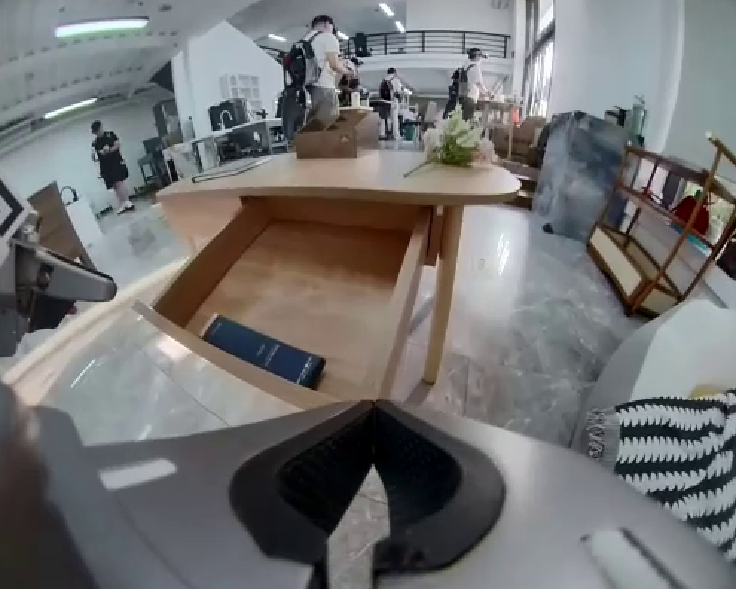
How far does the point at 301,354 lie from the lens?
0.781 ft

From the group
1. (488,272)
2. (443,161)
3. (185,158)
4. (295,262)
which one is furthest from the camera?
(185,158)

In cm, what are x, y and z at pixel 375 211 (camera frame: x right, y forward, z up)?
(1.3, 37.3, 14.3)

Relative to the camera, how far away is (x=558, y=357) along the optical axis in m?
0.533

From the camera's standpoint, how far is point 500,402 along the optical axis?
46.4 cm

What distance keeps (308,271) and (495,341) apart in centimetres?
57.0

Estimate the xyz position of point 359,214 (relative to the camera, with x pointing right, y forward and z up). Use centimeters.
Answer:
(-1.6, 38.6, 14.2)

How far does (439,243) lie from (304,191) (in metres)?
0.217

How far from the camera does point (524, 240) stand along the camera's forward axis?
1116 mm

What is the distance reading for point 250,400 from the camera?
49.0 cm

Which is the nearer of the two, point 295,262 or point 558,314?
point 295,262

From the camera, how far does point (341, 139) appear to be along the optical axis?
48.8 centimetres

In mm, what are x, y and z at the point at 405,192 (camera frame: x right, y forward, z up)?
(44, 249, 121)

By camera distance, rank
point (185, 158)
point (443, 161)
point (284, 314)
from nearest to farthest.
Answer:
1. point (284, 314)
2. point (443, 161)
3. point (185, 158)

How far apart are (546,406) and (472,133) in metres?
0.662

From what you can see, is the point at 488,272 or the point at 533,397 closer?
the point at 533,397

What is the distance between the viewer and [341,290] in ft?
1.025

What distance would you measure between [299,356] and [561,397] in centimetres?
64.7

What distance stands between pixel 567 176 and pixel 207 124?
5.062m

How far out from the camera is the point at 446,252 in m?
0.349

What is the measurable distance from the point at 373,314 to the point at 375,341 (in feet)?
0.124

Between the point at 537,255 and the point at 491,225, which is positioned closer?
the point at 537,255

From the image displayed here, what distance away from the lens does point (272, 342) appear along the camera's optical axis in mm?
249
